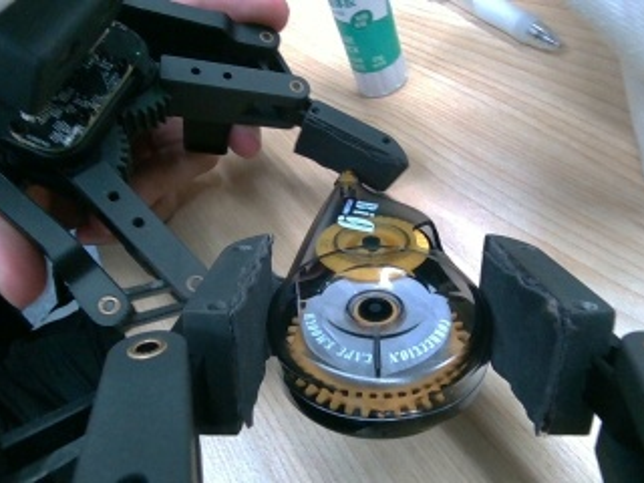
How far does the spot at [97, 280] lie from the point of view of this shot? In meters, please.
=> 0.117
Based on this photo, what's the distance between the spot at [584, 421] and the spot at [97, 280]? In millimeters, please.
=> 114
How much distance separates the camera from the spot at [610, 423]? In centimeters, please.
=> 6.4
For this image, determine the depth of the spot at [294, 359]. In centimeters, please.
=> 8.4
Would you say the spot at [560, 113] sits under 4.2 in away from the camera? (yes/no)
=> No
